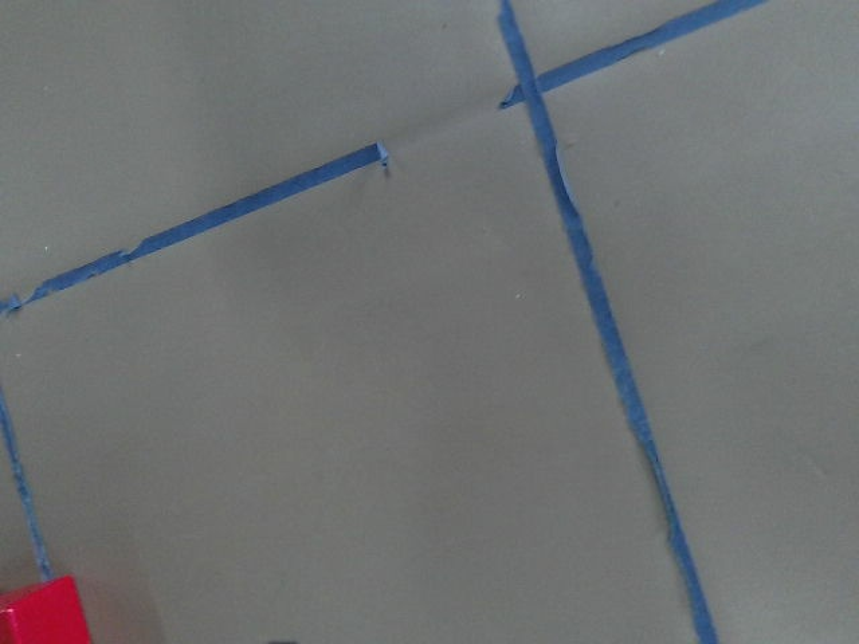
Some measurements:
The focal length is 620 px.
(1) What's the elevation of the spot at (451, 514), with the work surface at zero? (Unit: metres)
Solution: Roughly 0.000m.
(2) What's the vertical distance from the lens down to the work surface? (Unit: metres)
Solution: Roughly 0.351m.
